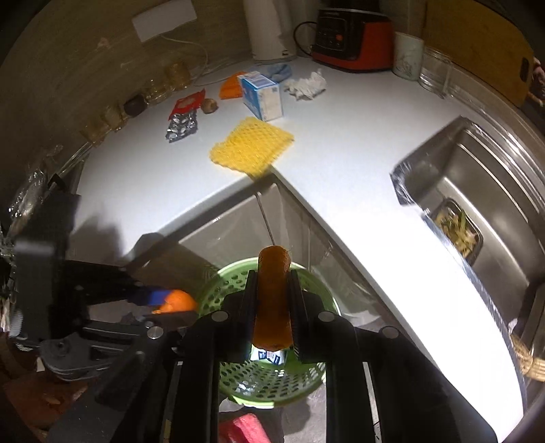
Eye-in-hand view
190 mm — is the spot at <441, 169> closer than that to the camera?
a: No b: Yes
a
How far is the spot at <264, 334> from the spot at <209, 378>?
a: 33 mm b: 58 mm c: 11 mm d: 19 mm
b
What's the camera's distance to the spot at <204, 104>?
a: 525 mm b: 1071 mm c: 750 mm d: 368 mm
d
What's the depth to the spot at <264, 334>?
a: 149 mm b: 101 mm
b
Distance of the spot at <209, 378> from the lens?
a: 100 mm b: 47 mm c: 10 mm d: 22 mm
b
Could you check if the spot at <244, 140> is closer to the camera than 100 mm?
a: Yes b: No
b
